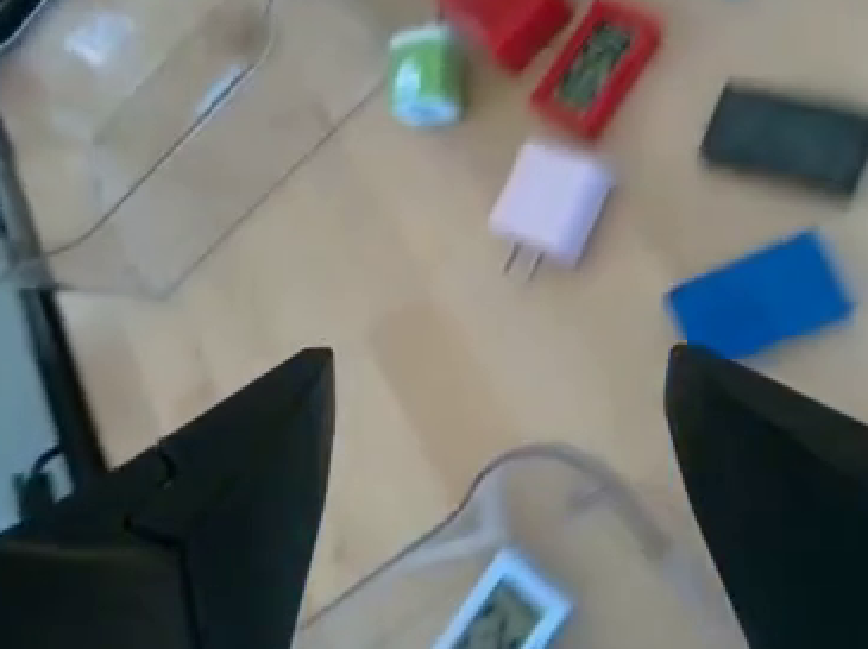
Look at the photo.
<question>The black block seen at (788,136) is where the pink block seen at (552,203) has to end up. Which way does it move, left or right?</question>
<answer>right</answer>
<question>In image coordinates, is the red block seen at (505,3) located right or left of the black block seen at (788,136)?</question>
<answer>left</answer>
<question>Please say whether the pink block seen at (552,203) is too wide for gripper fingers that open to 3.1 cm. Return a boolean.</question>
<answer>true</answer>
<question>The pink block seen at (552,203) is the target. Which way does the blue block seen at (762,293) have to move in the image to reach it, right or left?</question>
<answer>left</answer>
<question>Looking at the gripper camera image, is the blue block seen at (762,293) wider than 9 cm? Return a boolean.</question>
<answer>false</answer>
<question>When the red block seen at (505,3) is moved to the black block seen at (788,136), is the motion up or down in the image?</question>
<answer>down</answer>
